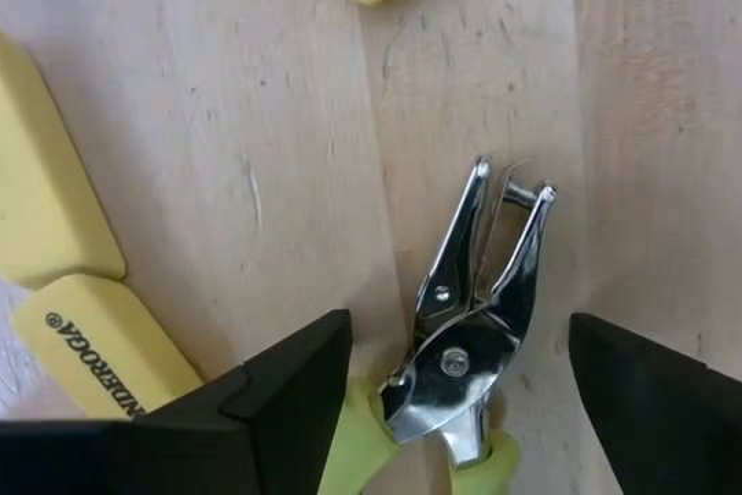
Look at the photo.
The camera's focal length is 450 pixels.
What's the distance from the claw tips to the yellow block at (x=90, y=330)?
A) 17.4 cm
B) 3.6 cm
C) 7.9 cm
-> C) 7.9 cm
